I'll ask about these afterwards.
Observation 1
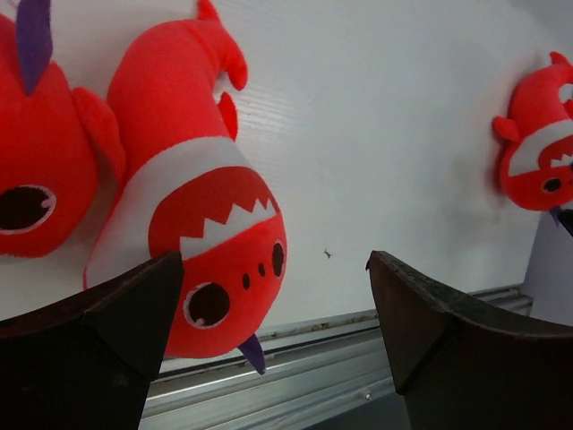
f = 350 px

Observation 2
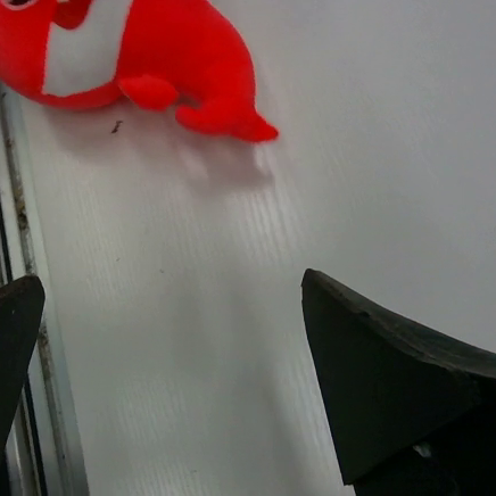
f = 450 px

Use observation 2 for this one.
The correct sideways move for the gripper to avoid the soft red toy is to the right.
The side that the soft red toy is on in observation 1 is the left.
